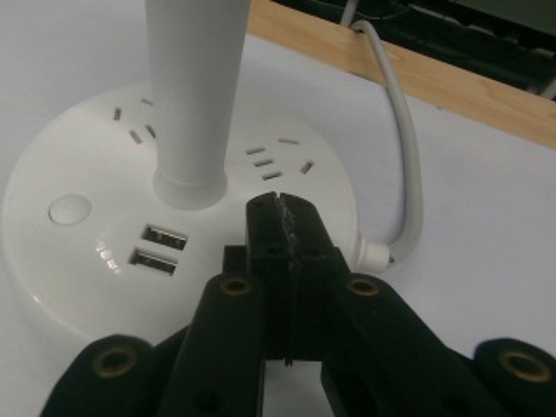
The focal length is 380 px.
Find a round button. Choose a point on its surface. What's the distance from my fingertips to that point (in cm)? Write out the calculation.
Where the fingertips would meet: pixel (269, 230), depth ≈ 11.2 cm
Round button: pixel (70, 209), depth ≈ 11.5 cm
Forward = object depth - fingertip depth = 11.5 - 11.2 = 0.3 cm
Right of the fingertips ≈ -6.0 cm
Down from the fingertips ≈ -0.6 cm
Distance = √(forward² + right² + down²) = √(0.3² + (-6.0)² + (-0.6)²) = 6.0 cm
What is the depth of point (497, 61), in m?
1.75
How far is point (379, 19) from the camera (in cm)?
182.4
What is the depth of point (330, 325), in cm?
7.2
